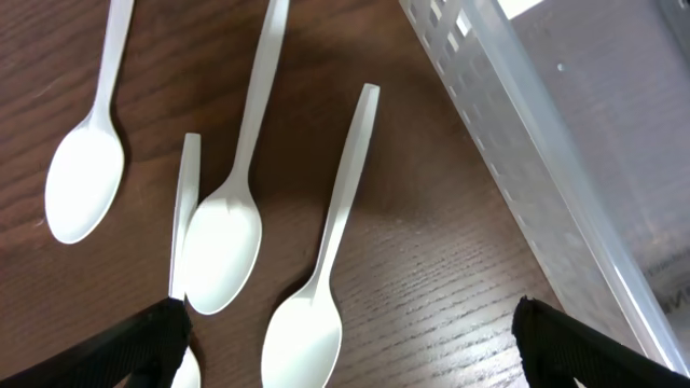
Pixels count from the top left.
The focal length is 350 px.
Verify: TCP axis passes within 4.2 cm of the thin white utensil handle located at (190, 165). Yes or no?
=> no
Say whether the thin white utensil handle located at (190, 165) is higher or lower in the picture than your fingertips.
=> The thin white utensil handle located at (190, 165) is higher in the picture.
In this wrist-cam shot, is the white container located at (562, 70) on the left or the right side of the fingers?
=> Right!
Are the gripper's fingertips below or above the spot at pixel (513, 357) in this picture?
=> The gripper's fingertips appear above the spot at pixel (513, 357) in the picture.
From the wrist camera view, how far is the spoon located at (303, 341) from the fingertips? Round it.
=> approx 9 cm
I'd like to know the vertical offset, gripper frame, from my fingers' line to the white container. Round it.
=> Approximately 5 cm up.
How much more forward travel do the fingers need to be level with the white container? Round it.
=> Approx. 11 cm.
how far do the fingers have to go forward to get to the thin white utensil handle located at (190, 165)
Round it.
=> The thin white utensil handle located at (190, 165): 10 cm.
